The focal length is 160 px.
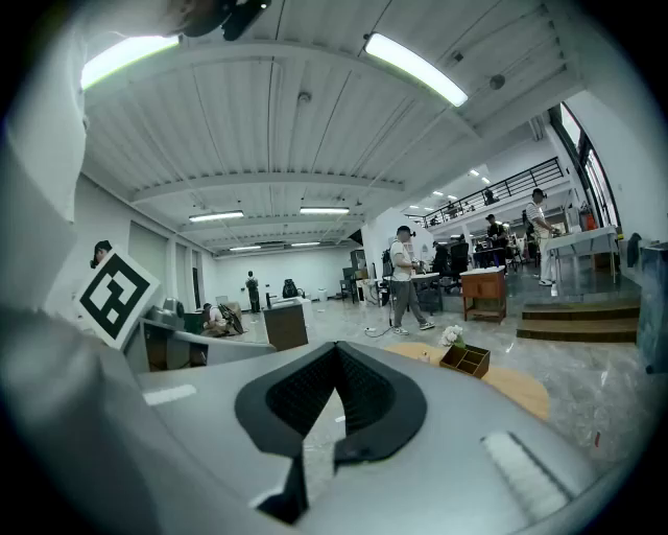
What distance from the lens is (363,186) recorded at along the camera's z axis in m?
2.775

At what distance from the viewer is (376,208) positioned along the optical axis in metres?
4.167

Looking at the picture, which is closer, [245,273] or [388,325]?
[388,325]

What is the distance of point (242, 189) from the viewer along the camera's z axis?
2470mm

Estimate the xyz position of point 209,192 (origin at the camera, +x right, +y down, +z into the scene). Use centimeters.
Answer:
(-228.7, -128.8, 223.5)

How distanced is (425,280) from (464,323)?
1.021m

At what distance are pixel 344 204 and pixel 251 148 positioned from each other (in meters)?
2.553

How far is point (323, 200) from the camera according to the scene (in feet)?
11.371

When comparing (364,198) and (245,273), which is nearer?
(364,198)

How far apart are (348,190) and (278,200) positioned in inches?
59.49

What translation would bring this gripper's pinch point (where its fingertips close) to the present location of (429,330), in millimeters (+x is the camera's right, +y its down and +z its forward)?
(1353, 908, 1892)

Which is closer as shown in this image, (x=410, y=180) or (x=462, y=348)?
(x=462, y=348)

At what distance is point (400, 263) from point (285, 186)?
2.406m

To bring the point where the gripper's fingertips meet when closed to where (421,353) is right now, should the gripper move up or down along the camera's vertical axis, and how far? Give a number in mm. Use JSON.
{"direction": "down", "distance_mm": 491}

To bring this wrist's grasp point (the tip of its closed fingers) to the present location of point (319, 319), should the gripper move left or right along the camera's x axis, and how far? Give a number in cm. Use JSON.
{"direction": "left", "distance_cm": 40.5}

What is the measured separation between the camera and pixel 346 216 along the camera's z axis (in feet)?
15.132

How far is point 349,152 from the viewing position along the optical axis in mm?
2059

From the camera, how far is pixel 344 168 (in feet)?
8.081

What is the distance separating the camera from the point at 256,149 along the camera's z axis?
1.687m

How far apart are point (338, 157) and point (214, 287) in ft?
18.002

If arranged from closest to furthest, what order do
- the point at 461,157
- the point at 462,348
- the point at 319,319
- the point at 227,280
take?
the point at 462,348, the point at 461,157, the point at 319,319, the point at 227,280

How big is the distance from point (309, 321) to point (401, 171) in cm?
360.5

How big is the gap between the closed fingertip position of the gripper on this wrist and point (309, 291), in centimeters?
528.9

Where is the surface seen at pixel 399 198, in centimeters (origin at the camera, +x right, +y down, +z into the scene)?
(145.4, -154.5, 336.9)

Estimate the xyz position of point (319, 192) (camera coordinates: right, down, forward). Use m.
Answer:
(-0.352, -1.513, 3.148)

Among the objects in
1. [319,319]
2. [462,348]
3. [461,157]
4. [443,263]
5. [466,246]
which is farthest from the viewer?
[319,319]

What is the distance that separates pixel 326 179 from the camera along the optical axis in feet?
8.300
